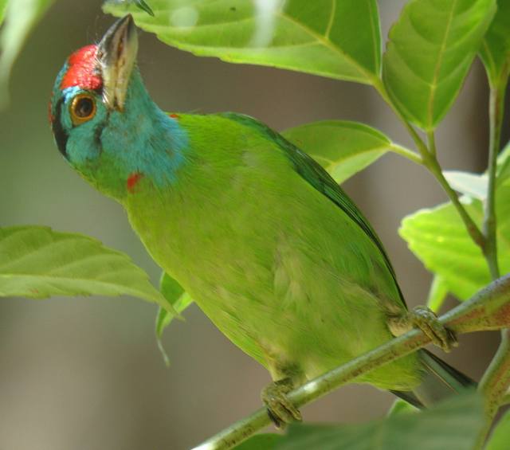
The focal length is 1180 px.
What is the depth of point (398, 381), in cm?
43.5
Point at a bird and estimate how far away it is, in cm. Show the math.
Position in the image: (244, 228)
Endpoints: (62, 68), (435, 400)
Apparent size = sqrt((435 - 62)^2 + (400 - 68)^2) = 499 px
Physical size ≈ 17.0 cm
Distance = focal length * physical size / apparent size = 1180 * 17.0 / 499 = 40.2 cm
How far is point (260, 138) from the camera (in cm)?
41.4
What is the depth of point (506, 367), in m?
0.304
